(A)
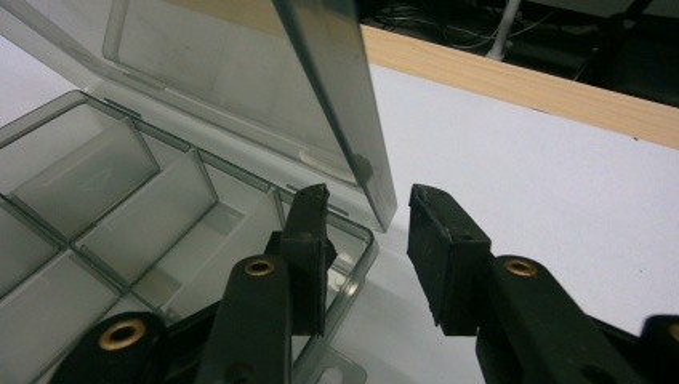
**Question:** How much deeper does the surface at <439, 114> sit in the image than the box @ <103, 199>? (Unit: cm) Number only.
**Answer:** 5.6

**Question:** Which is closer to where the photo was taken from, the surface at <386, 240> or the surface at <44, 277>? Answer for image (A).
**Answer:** surface at <44, 277>

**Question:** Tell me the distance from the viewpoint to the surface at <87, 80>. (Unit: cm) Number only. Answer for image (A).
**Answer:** 19.6

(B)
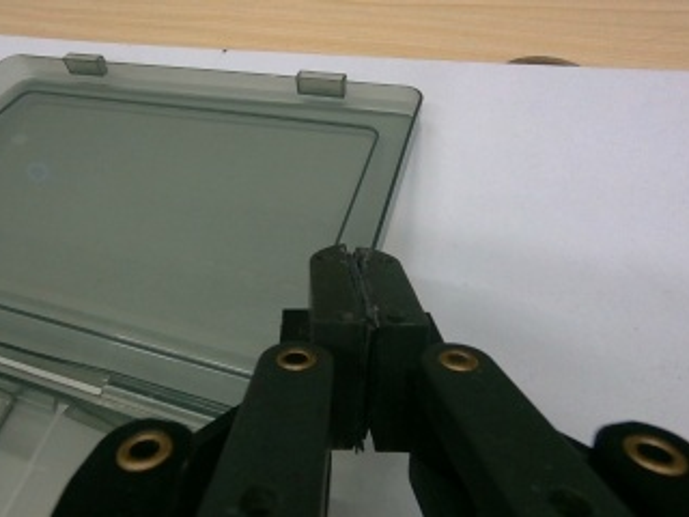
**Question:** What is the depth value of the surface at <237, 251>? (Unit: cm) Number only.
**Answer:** 15.8

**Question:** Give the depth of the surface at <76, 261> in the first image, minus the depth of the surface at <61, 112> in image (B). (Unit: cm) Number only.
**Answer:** -6.9

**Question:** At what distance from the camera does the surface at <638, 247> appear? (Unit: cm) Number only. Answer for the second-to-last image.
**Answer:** 17.5

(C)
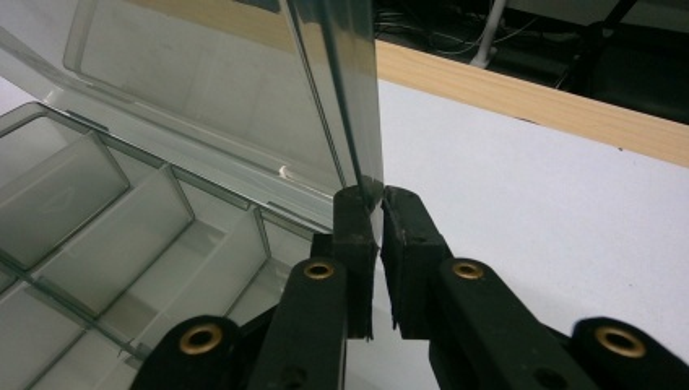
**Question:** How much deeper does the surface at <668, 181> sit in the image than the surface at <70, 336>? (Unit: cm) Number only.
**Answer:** 6.4

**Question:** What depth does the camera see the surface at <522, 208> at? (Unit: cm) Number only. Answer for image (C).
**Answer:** 19.7

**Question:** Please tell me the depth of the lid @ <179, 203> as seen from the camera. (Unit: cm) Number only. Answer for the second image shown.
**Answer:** 17.1

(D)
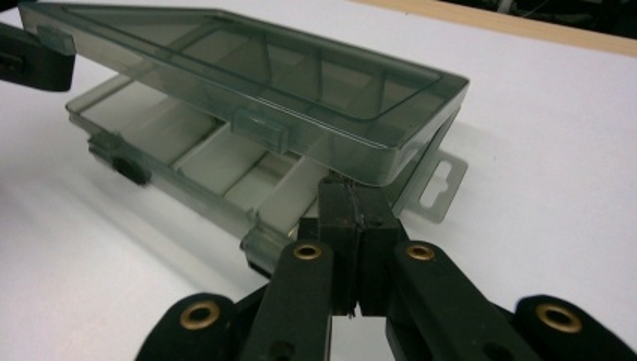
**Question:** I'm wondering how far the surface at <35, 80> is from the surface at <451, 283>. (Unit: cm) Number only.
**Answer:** 20.3

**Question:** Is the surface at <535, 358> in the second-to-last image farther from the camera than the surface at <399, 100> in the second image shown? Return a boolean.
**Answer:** false

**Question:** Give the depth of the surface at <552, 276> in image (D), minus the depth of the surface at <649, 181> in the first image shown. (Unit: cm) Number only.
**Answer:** -4.5

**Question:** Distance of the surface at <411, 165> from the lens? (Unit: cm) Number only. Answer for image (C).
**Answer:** 21.8

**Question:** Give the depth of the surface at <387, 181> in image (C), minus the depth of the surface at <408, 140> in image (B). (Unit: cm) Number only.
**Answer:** 3.1

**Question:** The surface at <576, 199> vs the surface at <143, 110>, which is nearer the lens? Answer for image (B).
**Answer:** surface at <576, 199>

